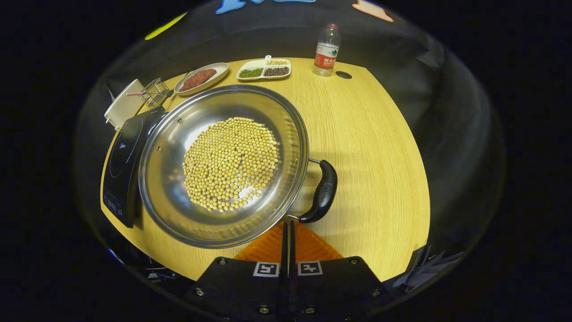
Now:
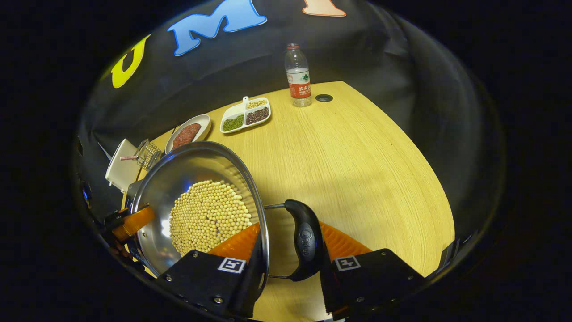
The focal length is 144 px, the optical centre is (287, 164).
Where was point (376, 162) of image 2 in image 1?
[377, 139]
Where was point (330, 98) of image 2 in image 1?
[350, 77]
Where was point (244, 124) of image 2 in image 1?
[261, 75]
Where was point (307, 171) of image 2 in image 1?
[312, 127]
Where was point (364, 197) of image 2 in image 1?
[359, 164]
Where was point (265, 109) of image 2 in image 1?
[285, 68]
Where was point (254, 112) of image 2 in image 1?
[274, 69]
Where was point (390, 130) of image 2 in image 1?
[397, 119]
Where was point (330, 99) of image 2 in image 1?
[348, 78]
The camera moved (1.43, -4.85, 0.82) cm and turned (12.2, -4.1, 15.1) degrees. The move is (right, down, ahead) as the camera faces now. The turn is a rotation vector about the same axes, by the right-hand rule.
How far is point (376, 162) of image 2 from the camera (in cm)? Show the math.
Match in image 1: (377, 139)
Lens distortion: too large to triangulate
Depth by eye: about 23.2 cm
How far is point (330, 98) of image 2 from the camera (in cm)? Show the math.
Match in image 1: (350, 77)
Lens distortion: too large to triangulate
Depth by eye: about 38.6 cm
